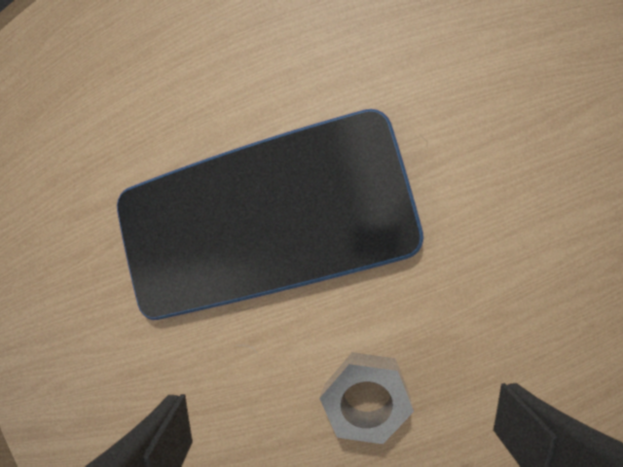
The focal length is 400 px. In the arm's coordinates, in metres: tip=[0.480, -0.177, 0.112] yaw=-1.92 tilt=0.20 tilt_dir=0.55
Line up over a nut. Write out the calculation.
Nut: at (358, 419)
Spot straight below the gripper: (359, 347)
Gap right in the image: about 0.000 m
Gap up in the image: about -0.034 m
Image right, in the arm's axes = (cos(yaw), sin(yaw)) = (cos(-1.92), sin(-1.92)) = (-0.342, -0.940)
Image up, in the arm's axes = (-sin(yaw), cos(yaw)) = (0.940, -0.342)
Move = gap right * image right + gap up * image up = 0.000 * (-0.342, -0.940) + (-0.034) * (0.940, -0.342) = (-0.032, 0.012) m
Target = tip + move = (0.480, -0.177) + (-0.032, 0.012) = (0.448, -0.165) m
Distance to move = sqrt((-0.032)^2 + 0.012^2) = 0.034 m
Lined up before the move (within 0.02 m)? 0.034 >= 0.02, so no
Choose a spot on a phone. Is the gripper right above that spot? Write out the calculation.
Phone: at (270, 217)
Spot straight below the gripper: (359, 347)
Gap right in the image: about -0.043 m
Gap up in the image: about 0.065 m
Image right, in the arm's axes = (cos(yaw), sin(yaw)) = (cos(-1.92), sin(-1.92)) = (-0.342, -0.940)
Image up, in the arm's axes = (-sin(yaw), cos(yaw)) = (0.940, -0.342)
Move = gap right * image right + gap up * image up = -0.043 * (-0.342, -0.940) + 0.065 * (0.940, -0.342) = (0.076, 0.018) m
Target = tip + move = (0.480, -0.177) + (0.076, 0.018) = (0.556, -0.159) m
Distance to move = sqrt(0.076^2 + 0.018^2) = 0.078 m
Lined up (within 0.02 m)? 0.078 >= 0.02, so no
